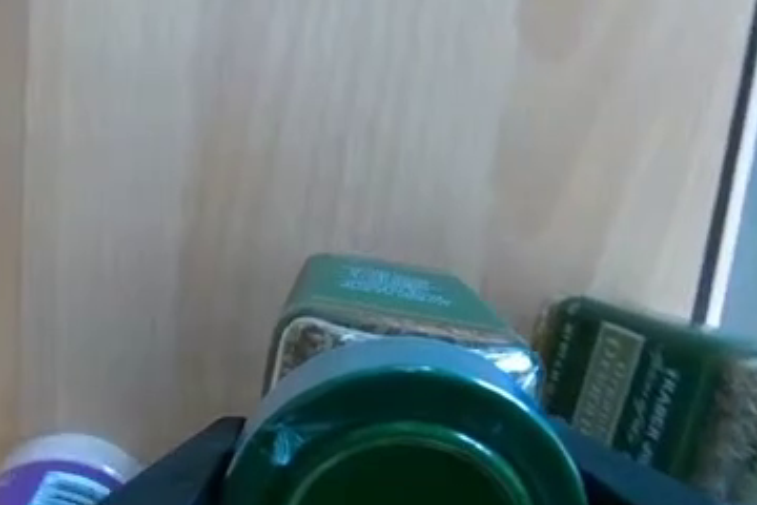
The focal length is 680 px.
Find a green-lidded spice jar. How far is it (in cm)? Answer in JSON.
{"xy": [360, 297], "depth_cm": 11.4}
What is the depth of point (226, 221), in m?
0.180
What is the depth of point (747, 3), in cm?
19.1
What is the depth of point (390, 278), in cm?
13.6
